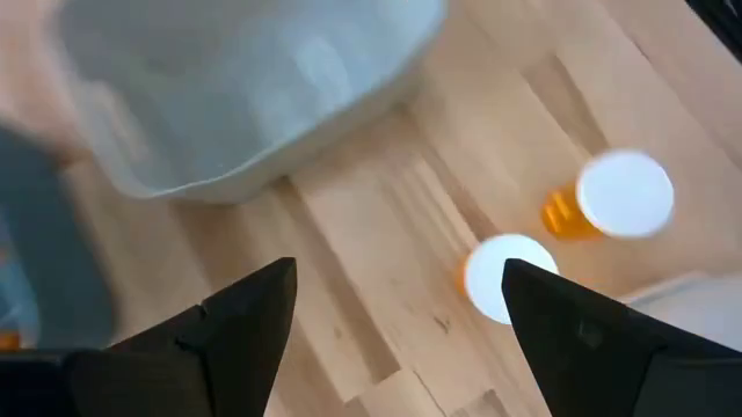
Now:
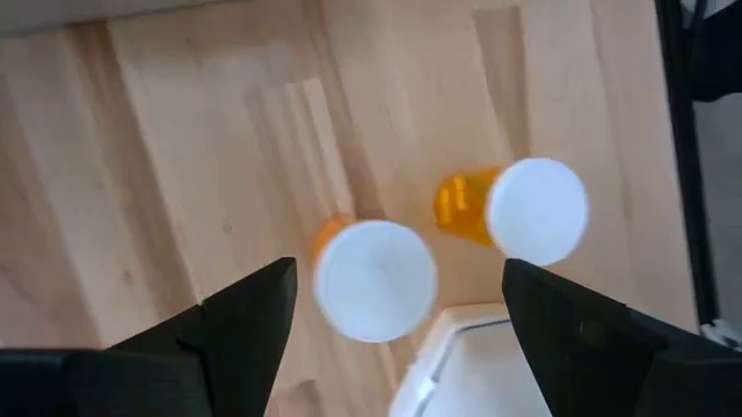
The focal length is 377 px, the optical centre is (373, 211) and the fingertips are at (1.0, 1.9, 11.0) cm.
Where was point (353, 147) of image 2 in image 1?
[464, 200]
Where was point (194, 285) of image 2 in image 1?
[382, 331]
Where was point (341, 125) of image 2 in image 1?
[451, 188]
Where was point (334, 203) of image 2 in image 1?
[463, 243]
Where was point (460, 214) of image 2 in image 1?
[567, 222]
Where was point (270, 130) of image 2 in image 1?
[403, 206]
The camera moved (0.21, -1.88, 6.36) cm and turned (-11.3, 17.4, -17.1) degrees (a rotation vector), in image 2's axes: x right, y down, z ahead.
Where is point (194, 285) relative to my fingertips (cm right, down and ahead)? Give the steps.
Match in image 1: (382, 331)
Lens distortion: small
Without the rotation = (382, 331) rotated by (11.3, -17.4, 17.1) degrees = (242, 238)
Shift in x = 242 − 194 = 48 px
Pixels from centre = 242 − 373 = -131 px
Depth = (focal length × move right − pixels from centre × move ahead) / shift = (377 × 0.21 − (-131) × 6.36) / 48 = (79.17 − (-833.16)) / 48 = 912.33 / 48 = 19.0 cm
Right of the camera = (x − centre x) × depth / focal length = (194 − 373) × 19.0 / 377 = -9.0 cm
Down from the camera = (y − centre y) × depth / focal length = (285 − 211) × 19.0 / 377 = 3.7 cm
Offset = (right, down, depth) − fingertips = (-9.0, 3.7, 19.0) − (1.0, 1.9, 11.0) = (-10.0, 1.8, 8.0) cm
Between the fingers? no
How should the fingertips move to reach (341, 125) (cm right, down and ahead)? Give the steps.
Match in image 1: (451, 188)
Lens distortion: small, but the point shifts too little to triangulate reliably
Depth by eye ≈ 19.6 cm
Right of the camera = (x − centre x) × depth / focal length = (341 − 373) × 19.6 / 377 = -1.7 cm
Down from the camera = (y − centre y) × depth / focal length = (125 − 211) × 19.6 / 377 = -4.5 cm
Offset = (right, down, depth) − fingertips = (-1.7, -4.5, 19.6) − (1.0, 1.9, 11.0) = (-2.7, -6.4, 8.6) cm
Between the fingers? no
